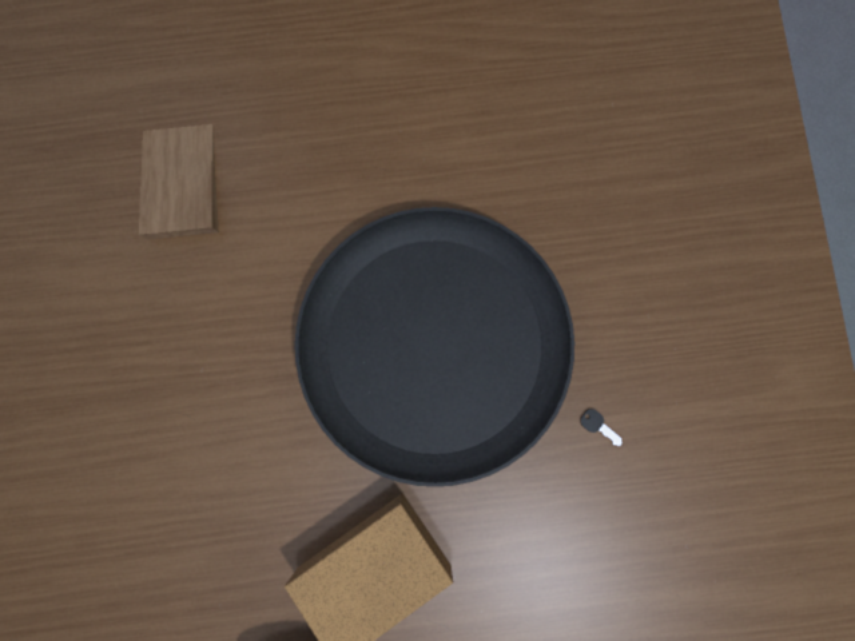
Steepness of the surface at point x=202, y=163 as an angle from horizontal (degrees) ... 9
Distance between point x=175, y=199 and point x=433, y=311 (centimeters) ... 24.6
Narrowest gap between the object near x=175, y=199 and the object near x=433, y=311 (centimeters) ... 10.2
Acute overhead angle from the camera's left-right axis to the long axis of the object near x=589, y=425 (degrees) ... 40
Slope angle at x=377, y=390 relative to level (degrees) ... 0
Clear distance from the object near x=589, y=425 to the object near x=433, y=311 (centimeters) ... 3.1
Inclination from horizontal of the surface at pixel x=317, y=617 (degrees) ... 0
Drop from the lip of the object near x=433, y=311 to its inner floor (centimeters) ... 2.3
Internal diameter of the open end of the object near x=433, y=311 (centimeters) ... 22.4
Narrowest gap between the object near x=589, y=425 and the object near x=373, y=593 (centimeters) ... 15.7
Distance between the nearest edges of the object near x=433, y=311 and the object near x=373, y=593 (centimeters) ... 1.3
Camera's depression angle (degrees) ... 84
